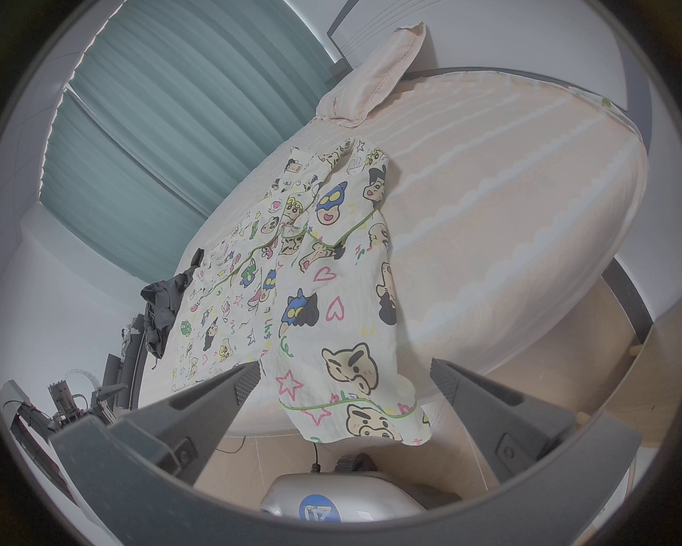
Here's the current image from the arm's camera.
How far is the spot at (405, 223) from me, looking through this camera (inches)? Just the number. 7.1
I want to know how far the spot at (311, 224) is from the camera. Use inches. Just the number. 8.5
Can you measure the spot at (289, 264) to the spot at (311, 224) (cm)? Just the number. 5.7
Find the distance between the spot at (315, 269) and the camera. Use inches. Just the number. 7.8
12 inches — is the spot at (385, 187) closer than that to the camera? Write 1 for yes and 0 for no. 1
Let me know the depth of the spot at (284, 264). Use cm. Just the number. 23.3
